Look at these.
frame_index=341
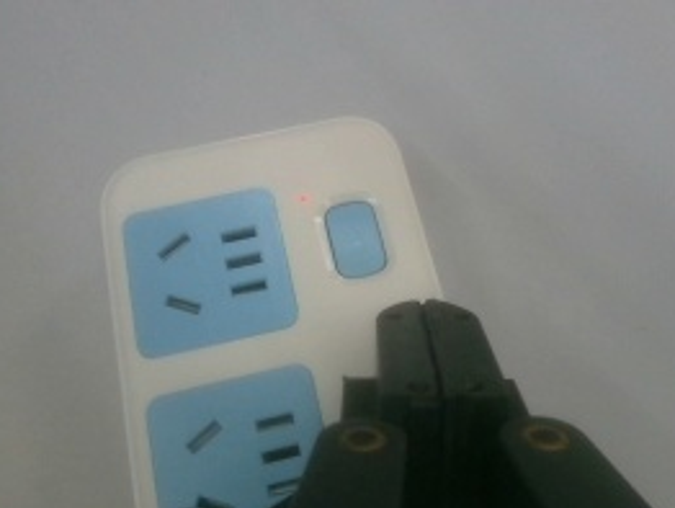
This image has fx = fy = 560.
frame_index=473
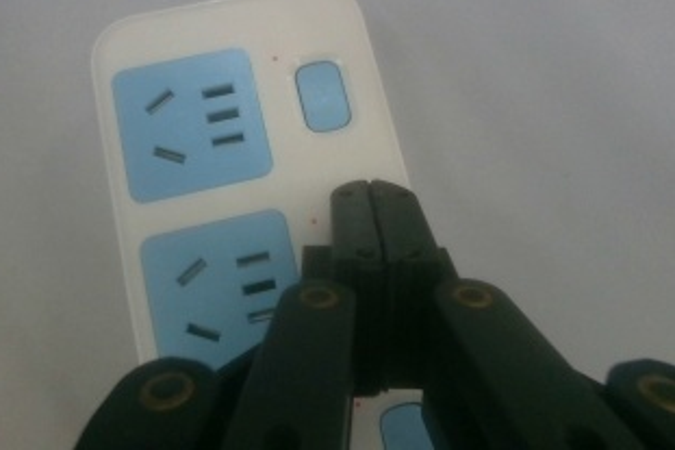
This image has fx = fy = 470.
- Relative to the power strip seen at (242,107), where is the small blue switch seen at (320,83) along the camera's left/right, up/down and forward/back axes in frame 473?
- 1.9 cm to the right, 0.6 cm up, 0.3 cm forward.
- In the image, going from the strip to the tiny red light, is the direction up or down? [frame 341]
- Up.
